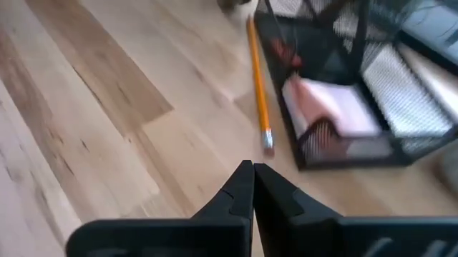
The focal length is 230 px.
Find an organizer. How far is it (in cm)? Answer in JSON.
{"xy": [399, 103], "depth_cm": 20.0}
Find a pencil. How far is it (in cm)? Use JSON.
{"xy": [266, 129], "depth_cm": 18.6}
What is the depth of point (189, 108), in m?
0.19
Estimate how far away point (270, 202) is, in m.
0.07
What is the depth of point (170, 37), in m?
0.23
